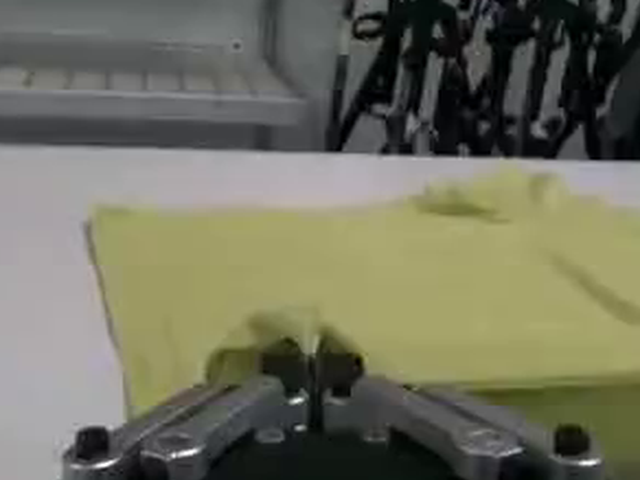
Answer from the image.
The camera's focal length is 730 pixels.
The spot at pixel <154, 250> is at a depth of 45.2 centimeters.
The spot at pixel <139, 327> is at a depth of 37.4 centimeters.
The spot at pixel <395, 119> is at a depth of 130.5 centimeters.
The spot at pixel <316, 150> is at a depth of 109.3 centimeters.
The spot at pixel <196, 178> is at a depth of 60.2 centimeters.
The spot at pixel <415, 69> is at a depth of 125.7 centimeters.
